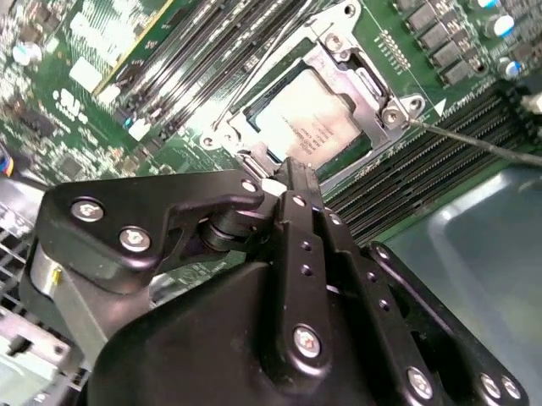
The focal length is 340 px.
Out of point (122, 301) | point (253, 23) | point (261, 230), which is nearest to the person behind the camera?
point (122, 301)

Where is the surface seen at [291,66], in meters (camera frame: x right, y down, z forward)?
(0.010, -0.062, 0.156)

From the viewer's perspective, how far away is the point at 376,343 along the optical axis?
7.5cm

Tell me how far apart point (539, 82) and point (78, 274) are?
190 millimetres

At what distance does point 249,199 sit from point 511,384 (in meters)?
0.089

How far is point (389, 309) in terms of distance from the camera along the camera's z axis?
8.6 cm

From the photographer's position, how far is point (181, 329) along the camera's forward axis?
0.208ft

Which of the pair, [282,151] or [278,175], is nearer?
[278,175]

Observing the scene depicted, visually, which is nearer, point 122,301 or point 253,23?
point 122,301

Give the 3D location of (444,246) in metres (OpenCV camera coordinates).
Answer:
(0.095, 0.025, 0.181)

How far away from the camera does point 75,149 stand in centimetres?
19.3

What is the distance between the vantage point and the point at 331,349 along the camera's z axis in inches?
2.60

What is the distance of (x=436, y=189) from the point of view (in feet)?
0.623

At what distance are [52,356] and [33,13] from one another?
16.5cm

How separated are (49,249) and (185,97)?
0.119 metres

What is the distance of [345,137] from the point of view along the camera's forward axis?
0.172m

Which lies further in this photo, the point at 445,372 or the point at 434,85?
the point at 434,85

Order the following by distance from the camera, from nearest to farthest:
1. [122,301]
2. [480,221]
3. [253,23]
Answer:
[122,301] < [253,23] < [480,221]

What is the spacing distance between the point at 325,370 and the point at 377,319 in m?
0.023

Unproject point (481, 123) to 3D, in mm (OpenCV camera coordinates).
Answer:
(108, -40, 170)

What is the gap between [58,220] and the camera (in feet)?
0.224

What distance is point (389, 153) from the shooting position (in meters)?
0.182

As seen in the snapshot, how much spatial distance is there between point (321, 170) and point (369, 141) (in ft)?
0.096
